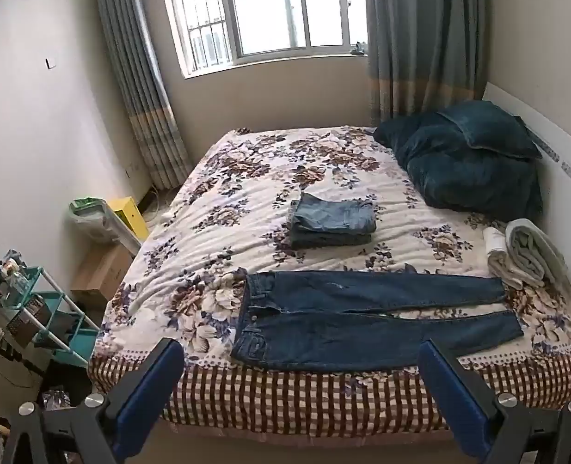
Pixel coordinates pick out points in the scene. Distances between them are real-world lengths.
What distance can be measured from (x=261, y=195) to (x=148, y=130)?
1430 mm

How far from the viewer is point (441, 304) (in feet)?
2.445

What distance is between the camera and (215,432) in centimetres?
62.5

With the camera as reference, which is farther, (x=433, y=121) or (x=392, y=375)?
(x=433, y=121)

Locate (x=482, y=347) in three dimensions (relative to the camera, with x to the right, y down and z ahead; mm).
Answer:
(557, 319, 605)

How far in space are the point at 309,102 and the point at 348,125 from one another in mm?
363

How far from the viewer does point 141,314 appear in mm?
891

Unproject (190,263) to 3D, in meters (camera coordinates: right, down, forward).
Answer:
(-0.365, 0.115, 1.037)

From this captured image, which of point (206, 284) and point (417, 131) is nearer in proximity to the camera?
point (206, 284)

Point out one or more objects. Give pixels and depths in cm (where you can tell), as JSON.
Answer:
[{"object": "teal shelf rack", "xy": [49, 312]}, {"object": "pillow", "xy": [497, 129], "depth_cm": 97.0}, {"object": "bed", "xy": [252, 201], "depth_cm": 127.7}]

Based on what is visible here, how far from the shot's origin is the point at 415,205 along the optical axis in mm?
1129

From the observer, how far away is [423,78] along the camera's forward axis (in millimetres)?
1581

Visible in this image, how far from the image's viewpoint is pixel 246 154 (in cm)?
166.5

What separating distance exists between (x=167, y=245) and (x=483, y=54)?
7.540ft

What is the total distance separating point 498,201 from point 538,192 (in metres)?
0.289

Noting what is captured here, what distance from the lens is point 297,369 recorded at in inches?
26.30

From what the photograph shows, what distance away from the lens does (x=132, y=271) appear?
3.612 ft

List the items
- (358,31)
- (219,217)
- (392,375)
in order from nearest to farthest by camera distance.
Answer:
(392,375)
(219,217)
(358,31)
